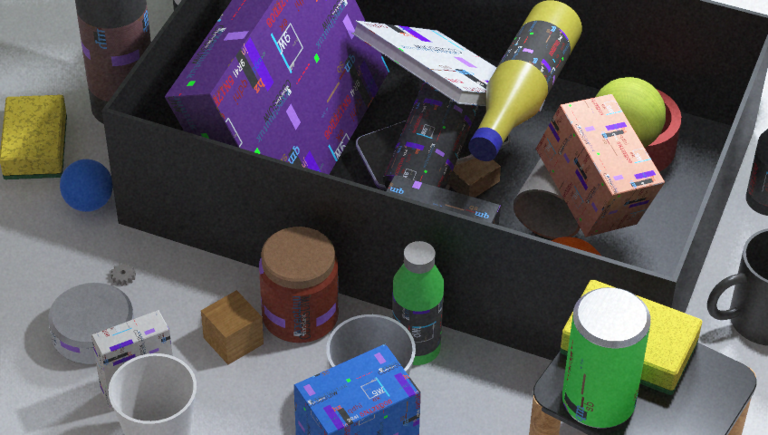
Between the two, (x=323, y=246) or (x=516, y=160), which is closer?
(x=323, y=246)

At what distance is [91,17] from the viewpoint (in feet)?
6.476

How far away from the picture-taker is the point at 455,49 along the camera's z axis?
2.057 metres

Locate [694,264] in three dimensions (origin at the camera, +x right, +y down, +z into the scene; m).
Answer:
(0.310, 0.047, 1.850)

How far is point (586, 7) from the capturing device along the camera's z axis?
2.058 m

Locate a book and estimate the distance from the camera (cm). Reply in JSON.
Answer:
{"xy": [432, 60], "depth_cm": 197.8}

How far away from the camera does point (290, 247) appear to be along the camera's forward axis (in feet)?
6.032

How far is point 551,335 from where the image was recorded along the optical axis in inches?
72.66

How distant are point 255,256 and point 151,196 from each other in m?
0.126

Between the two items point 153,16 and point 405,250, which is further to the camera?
point 153,16

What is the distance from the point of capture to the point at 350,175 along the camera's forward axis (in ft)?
6.695

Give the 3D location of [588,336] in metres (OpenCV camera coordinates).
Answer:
(0.171, 0.100, 1.553)

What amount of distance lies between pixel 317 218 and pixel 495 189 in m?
0.257

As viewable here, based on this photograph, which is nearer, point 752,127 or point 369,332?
point 369,332

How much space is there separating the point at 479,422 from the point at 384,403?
0.206 meters

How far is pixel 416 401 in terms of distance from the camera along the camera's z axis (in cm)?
165.6

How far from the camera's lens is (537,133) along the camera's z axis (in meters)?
2.087

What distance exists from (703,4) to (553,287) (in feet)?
1.314
